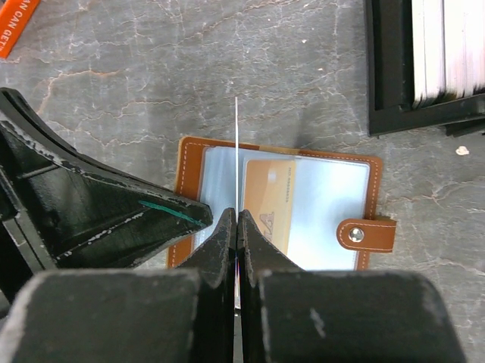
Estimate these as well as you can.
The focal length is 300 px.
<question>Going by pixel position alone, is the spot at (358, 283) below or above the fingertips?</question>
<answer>Below.</answer>
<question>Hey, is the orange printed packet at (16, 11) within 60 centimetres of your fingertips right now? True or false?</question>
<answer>True.</answer>
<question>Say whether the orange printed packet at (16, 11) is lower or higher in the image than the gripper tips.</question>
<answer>Higher.</answer>
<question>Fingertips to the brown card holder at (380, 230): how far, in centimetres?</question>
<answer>10.0 centimetres.</answer>
